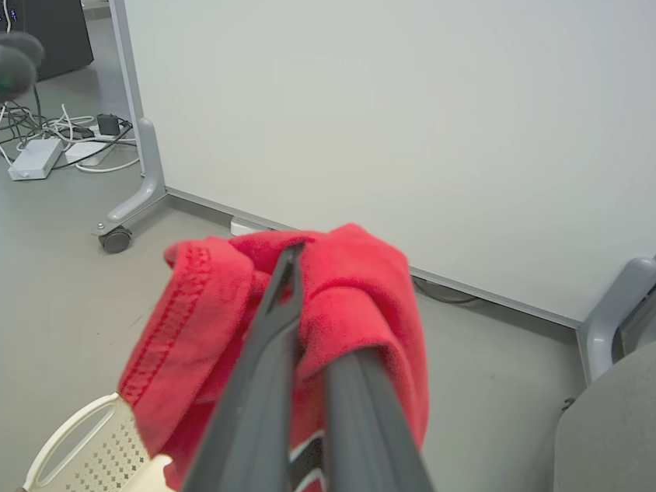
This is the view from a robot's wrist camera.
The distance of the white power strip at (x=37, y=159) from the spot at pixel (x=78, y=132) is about 189 mm.
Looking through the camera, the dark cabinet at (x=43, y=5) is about 1477 mm away.
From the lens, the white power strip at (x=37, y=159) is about 1036 mm away.
